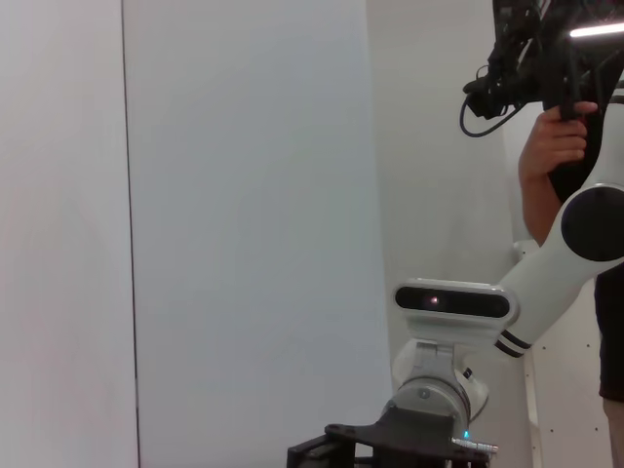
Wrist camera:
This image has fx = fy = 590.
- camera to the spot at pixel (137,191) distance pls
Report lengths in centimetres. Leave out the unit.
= 89.9
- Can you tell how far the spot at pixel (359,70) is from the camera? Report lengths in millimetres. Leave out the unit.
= 898
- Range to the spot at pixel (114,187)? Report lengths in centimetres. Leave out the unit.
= 85.6
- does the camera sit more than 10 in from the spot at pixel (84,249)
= yes
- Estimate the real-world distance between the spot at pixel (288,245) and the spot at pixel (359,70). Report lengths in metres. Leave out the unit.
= 0.284
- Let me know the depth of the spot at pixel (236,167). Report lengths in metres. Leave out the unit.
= 0.896
